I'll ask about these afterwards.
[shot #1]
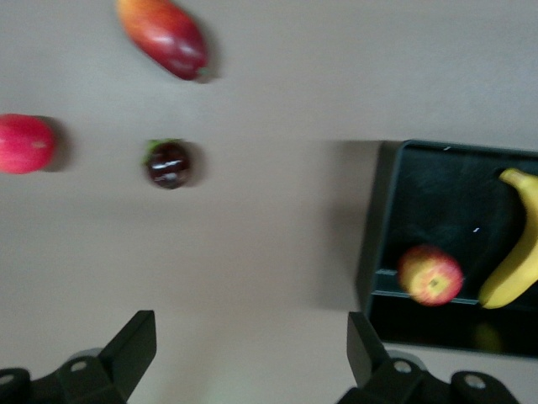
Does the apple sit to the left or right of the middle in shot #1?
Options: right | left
right
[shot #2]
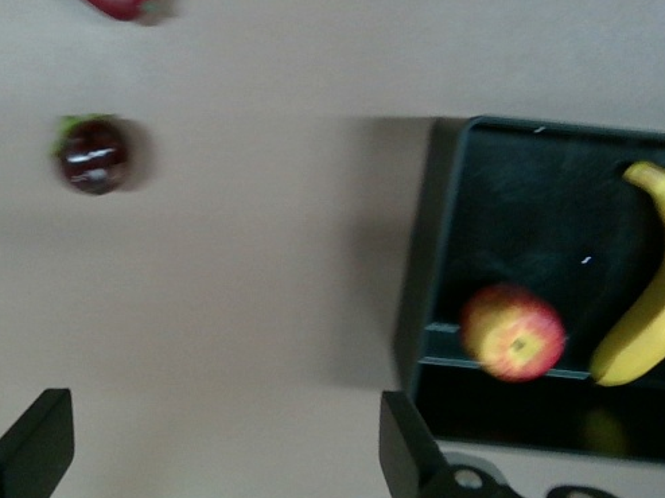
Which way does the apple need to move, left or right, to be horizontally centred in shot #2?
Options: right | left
left
